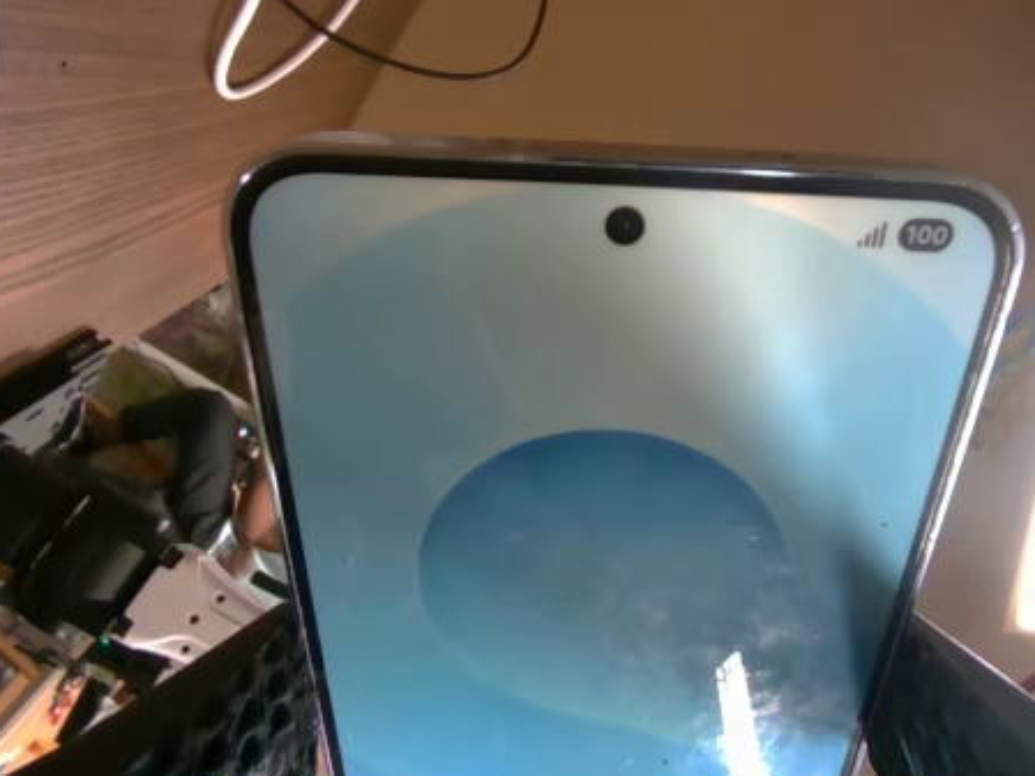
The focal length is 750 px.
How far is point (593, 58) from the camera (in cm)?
83.0
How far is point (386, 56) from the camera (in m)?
0.825
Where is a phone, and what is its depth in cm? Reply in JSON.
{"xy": [621, 362], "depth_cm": 7.5}
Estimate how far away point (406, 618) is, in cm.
8.9
